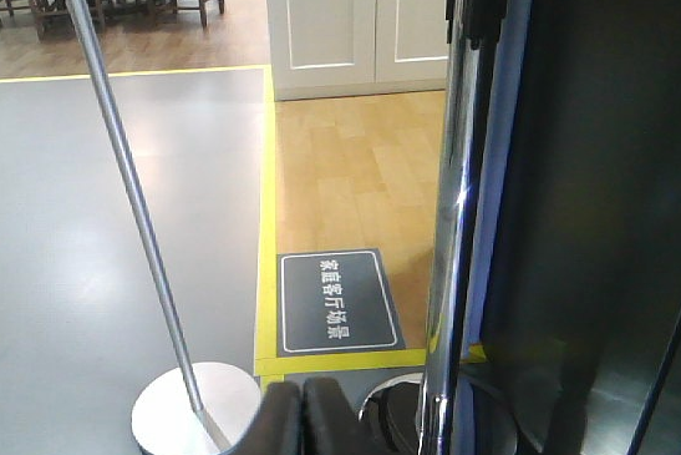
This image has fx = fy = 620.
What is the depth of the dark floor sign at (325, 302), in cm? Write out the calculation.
Actual size ≈ 29.5 cm
Edges: (279, 305), (391, 298)
Size in pixels = √((391 - 279)² + (305 - 298)²) = 112 px
Distance from the camera = focal length · actual size / size in pixels = 620 · 29.5 / 112 = 163.3 cm
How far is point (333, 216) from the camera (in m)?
2.006
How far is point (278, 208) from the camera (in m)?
2.070
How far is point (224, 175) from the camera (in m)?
2.313
